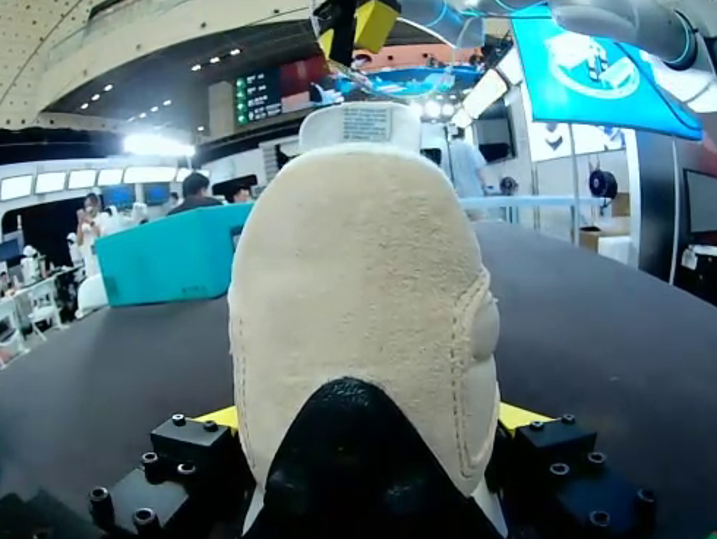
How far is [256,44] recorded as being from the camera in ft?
14.544

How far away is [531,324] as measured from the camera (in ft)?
0.772

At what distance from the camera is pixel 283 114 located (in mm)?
5666

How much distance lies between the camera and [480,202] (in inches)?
86.55

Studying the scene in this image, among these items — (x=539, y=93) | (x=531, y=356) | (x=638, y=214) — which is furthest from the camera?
(x=638, y=214)

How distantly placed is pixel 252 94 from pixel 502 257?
6717 millimetres

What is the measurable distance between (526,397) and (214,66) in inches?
267.05

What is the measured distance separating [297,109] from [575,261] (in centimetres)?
624.6

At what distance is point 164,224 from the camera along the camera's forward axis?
42.1cm

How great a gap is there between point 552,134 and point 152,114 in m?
7.386

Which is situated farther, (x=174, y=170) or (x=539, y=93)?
(x=174, y=170)

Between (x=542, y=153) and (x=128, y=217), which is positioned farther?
(x=128, y=217)

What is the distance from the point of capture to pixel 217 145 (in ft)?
19.789

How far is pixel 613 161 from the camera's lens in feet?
7.739

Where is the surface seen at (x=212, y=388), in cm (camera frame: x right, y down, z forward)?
(-11.0, 8.7, 20.0)

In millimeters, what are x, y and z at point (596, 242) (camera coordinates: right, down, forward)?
(1494, -193, 1532)

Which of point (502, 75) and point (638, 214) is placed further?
point (502, 75)

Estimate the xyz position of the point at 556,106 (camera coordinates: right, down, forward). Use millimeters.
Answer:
(880, -758, 1048)

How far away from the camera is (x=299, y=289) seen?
62mm

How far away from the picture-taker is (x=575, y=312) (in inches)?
9.39

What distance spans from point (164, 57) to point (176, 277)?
19.699ft

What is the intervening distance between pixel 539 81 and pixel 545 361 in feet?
4.751

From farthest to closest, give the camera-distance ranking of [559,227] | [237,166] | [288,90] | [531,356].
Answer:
[237,166]
[288,90]
[559,227]
[531,356]
